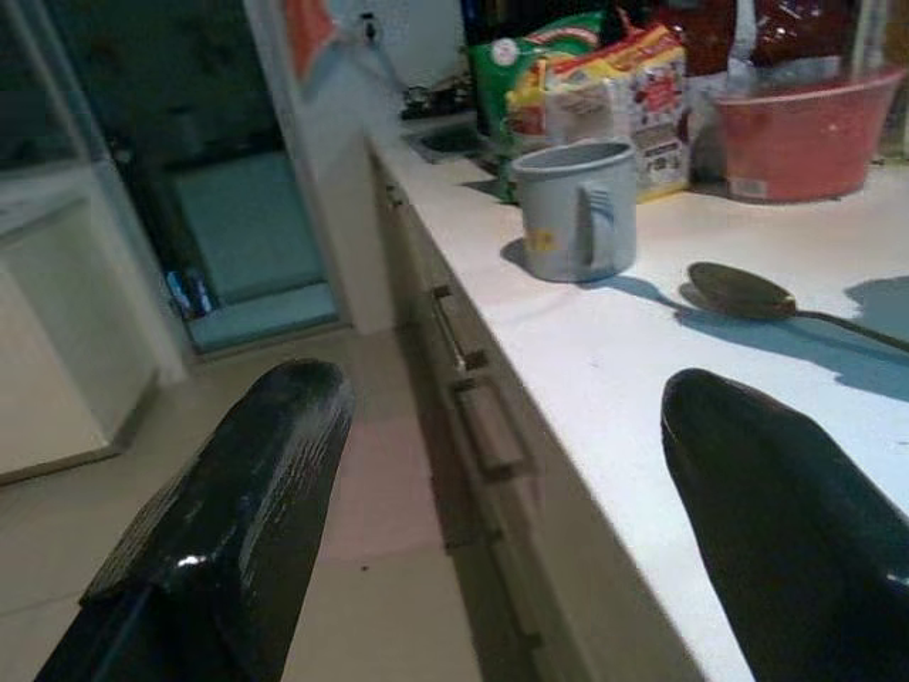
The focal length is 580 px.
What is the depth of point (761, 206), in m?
0.47
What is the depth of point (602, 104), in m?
0.48
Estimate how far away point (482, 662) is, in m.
0.95
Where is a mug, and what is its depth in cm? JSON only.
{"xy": [573, 210], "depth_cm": 37.0}
